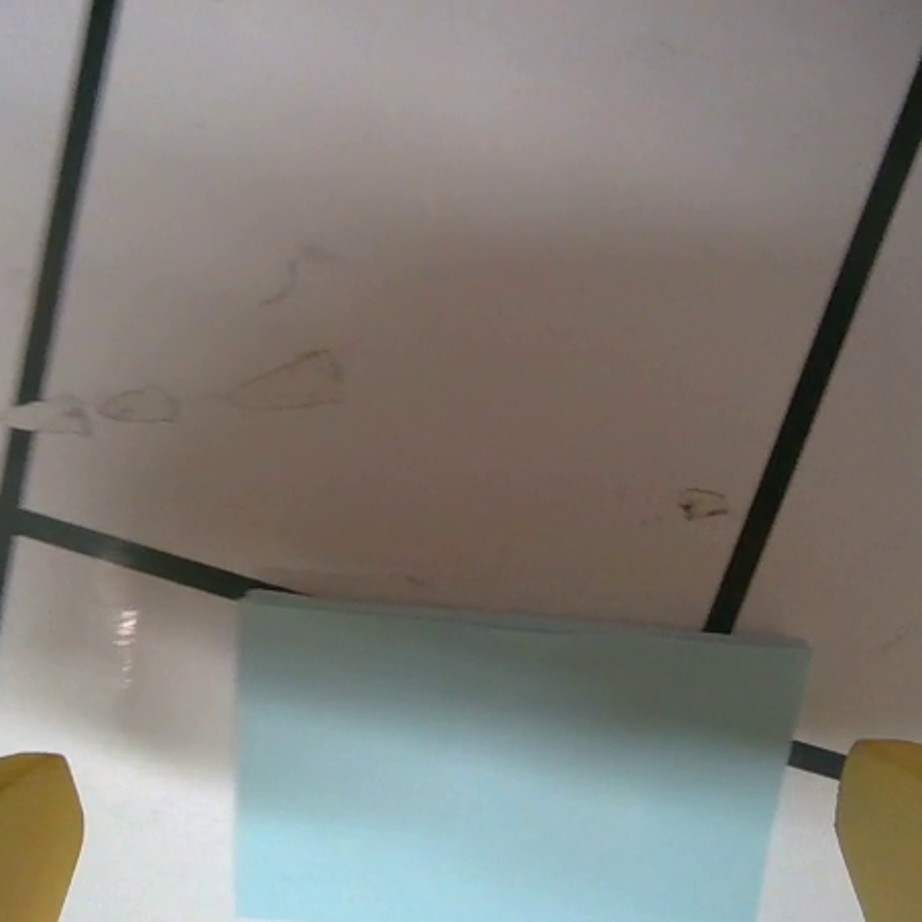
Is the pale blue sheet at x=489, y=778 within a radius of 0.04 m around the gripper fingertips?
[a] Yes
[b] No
a
